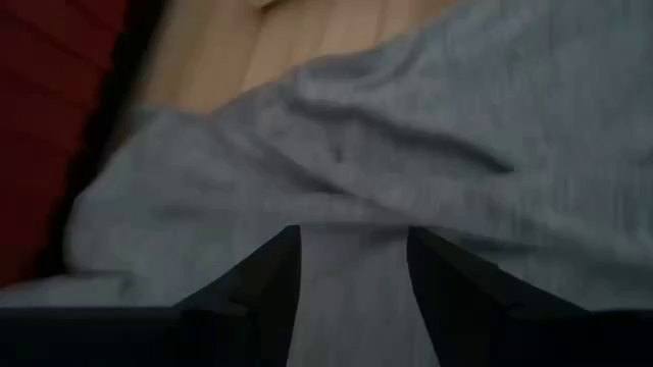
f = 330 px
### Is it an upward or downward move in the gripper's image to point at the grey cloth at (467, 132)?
up

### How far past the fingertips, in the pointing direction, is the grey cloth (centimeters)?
6.4 cm

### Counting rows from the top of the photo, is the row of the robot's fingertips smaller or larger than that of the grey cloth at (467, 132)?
larger

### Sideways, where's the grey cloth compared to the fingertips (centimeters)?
right 5.7 cm

